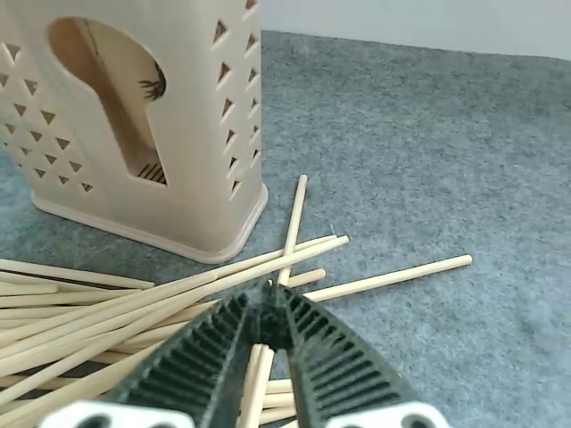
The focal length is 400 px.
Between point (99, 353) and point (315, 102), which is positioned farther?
point (315, 102)

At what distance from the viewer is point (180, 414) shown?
74mm

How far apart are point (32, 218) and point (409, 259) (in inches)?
8.99

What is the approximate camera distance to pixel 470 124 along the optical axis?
1.072 ft

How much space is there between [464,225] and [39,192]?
0.853ft

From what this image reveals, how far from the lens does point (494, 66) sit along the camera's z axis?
1.277ft

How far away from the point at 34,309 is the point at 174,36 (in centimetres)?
15.2

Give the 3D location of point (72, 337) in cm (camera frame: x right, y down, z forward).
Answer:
(-10.1, 5.6, 18.2)

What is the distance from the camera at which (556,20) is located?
0.376 meters

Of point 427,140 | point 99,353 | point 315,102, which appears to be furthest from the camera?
point 315,102

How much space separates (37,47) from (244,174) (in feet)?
0.340

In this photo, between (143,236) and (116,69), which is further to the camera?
(143,236)

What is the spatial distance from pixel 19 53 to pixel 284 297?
14.4cm

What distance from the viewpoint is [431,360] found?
0.648 ft

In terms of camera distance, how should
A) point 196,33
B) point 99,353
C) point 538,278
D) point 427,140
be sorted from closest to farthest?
1. point 196,33
2. point 99,353
3. point 538,278
4. point 427,140

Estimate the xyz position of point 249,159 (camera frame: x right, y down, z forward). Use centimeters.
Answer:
(-2.5, -3.0, 21.5)

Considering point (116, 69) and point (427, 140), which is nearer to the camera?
point (116, 69)

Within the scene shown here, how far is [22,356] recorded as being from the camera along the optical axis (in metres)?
0.175

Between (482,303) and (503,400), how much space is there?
0.165ft

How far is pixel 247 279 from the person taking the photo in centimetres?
21.3

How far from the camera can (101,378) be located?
17.1 centimetres

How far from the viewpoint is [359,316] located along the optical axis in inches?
8.31

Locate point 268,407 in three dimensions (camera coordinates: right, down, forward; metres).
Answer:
(-0.012, 0.084, 0.176)
